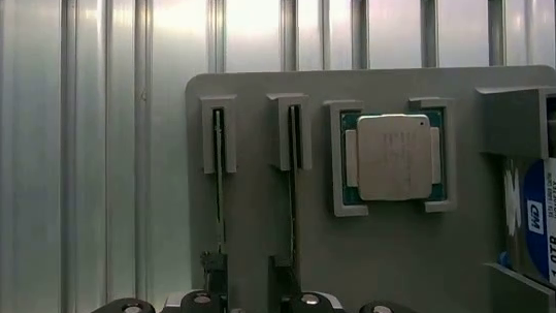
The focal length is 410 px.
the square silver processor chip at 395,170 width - 4 centimeters.
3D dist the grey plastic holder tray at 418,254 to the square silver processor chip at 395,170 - 5 centimeters.
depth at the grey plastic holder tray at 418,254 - 22 centimeters.
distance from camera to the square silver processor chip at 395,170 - 20 centimeters.
